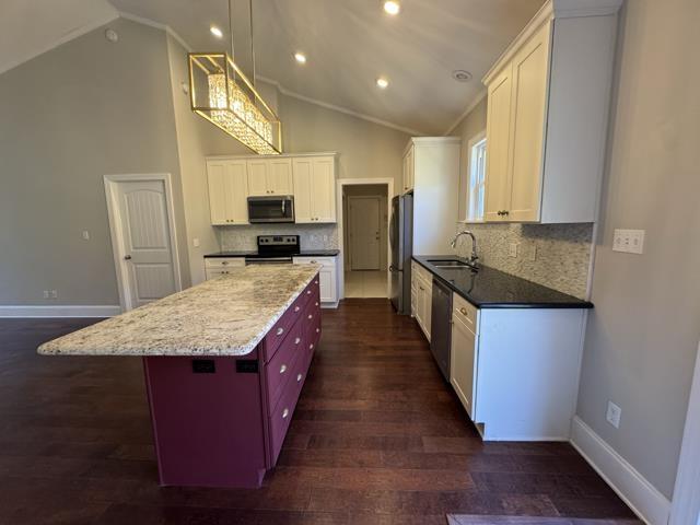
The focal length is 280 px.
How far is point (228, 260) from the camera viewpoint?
4.39 m

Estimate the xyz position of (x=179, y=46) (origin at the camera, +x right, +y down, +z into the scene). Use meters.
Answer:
(-2.31, -2.94, 3.87)

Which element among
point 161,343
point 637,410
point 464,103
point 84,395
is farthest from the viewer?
point 464,103

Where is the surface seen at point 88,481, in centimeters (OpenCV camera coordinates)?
(-141, 118, 153)

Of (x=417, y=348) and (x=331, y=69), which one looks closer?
(x=417, y=348)

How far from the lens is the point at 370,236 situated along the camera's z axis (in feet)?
26.7

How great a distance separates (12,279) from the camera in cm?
420

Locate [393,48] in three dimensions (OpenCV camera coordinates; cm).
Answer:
(41, -204, 271)

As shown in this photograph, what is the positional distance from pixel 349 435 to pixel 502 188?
197cm

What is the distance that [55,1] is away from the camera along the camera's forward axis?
3254 millimetres

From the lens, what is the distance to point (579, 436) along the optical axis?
1.69m

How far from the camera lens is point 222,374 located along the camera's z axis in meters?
1.37

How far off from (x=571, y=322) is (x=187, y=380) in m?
2.12

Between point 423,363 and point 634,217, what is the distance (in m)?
1.92

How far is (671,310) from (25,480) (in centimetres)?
327

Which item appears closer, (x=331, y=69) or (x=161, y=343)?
(x=161, y=343)

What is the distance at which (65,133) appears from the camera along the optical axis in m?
3.88

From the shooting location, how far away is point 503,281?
2244 mm

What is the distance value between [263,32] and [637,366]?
14.4 feet

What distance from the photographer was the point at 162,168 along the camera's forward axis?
12.8 feet

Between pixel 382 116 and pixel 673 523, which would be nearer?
pixel 673 523

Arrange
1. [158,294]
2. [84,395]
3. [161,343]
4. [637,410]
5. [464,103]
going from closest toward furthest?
[161,343] < [637,410] < [84,395] < [464,103] < [158,294]

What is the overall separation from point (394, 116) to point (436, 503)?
457 centimetres
